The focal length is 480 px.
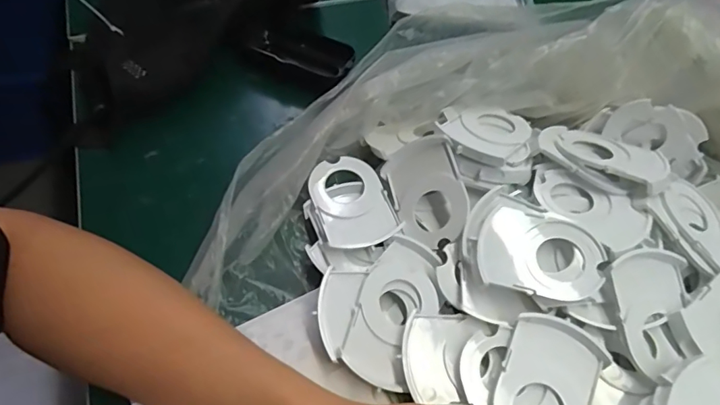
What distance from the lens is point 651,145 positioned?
37.0cm

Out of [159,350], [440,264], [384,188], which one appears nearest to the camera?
[159,350]

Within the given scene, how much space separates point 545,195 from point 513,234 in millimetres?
52

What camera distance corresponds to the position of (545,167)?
36.0 cm

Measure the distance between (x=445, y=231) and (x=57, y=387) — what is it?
1061 millimetres

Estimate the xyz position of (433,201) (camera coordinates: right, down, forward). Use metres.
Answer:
(0.055, -0.001, 0.359)

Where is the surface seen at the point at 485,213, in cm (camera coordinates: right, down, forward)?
(8.5, 0.8, 32.8)

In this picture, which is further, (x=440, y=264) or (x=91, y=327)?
(x=440, y=264)

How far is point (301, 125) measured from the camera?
1.208ft

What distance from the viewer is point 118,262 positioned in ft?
0.936

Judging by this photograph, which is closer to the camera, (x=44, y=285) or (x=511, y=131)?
(x=44, y=285)

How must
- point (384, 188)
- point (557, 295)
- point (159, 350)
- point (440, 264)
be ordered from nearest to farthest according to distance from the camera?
point (159, 350)
point (557, 295)
point (440, 264)
point (384, 188)

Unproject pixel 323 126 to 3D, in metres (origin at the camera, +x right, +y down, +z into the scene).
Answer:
(-0.027, -0.056, 0.354)

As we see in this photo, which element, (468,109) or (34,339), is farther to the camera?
(468,109)

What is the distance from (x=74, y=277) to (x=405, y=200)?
0.720ft

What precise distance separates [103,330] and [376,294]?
0.160 m

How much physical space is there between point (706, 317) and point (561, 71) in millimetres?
191

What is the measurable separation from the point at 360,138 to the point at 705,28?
0.854 ft

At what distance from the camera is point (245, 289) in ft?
1.086

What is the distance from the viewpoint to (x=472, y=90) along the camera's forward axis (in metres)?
0.374

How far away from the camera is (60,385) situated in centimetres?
103.0

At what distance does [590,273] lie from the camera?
299mm

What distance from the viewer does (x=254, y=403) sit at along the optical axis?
24.8 cm
